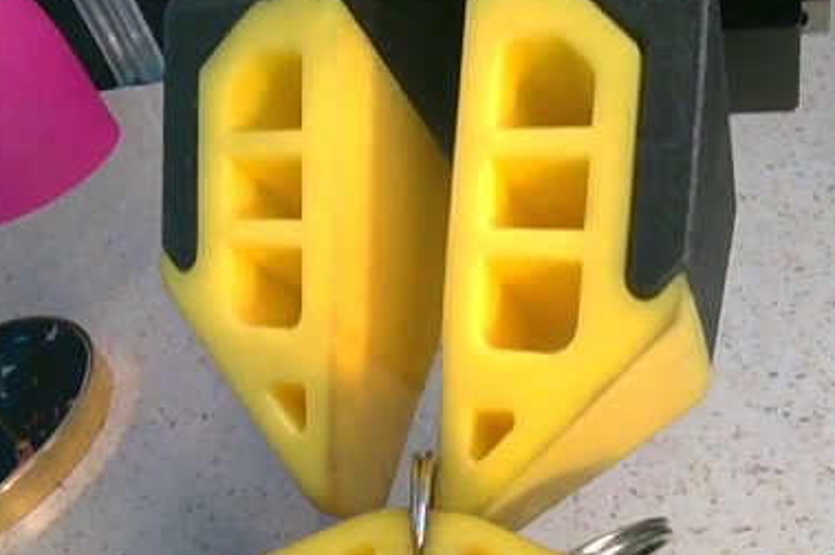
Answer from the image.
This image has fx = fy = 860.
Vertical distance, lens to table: 10.9 inches
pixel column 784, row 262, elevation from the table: 0.0 inches
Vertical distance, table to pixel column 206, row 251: 8.8 inches
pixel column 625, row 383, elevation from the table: 8.3 inches
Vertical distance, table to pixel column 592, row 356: 8.4 inches
